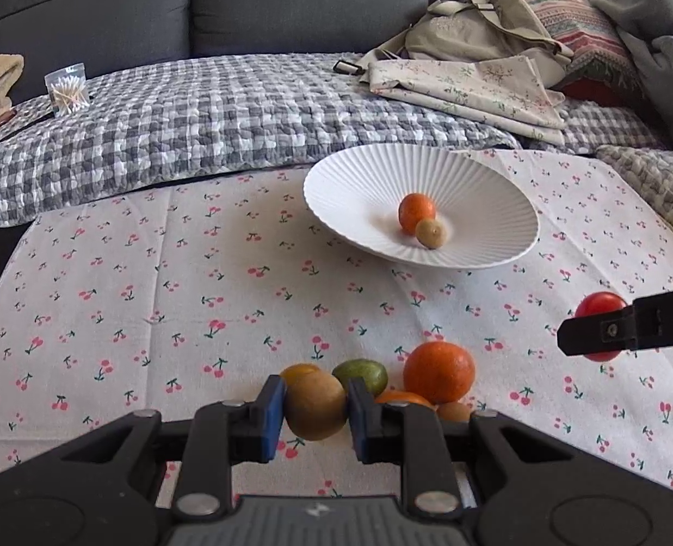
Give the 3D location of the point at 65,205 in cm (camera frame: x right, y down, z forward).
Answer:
(-33.2, -8.7, 41.3)

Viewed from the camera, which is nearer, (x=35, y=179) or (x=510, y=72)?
(x=35, y=179)

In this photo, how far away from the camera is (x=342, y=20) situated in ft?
2.62

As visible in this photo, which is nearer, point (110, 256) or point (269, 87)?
point (110, 256)

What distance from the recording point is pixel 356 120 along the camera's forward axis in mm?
487

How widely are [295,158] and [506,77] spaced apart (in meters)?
0.43

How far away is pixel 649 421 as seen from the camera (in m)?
0.21

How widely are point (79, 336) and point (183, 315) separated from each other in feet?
0.29

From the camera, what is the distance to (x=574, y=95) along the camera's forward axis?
0.66m

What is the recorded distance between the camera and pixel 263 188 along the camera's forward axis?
0.43m

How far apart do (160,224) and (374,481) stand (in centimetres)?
31.7

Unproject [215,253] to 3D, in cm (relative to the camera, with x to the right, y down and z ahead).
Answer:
(-10.7, -1.8, 34.8)

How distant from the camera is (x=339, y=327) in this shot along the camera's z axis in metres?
0.29

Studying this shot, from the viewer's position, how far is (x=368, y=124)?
48.9 centimetres

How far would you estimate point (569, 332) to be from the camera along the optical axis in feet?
0.57

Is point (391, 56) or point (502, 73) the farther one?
point (391, 56)

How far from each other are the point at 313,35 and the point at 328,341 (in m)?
0.80

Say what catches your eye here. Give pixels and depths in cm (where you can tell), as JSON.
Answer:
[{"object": "red tomato", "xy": [600, 305]}, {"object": "bag", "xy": [467, 35], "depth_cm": 70.8}, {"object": "small tan fruit", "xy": [431, 233], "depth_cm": 32.7}, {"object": "checked blanket", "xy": [214, 115], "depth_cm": 46.3}, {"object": "tan-brown round fruit", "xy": [317, 409], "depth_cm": 13.5}, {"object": "white ribbed bowl", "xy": [486, 207], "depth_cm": 37.8}]
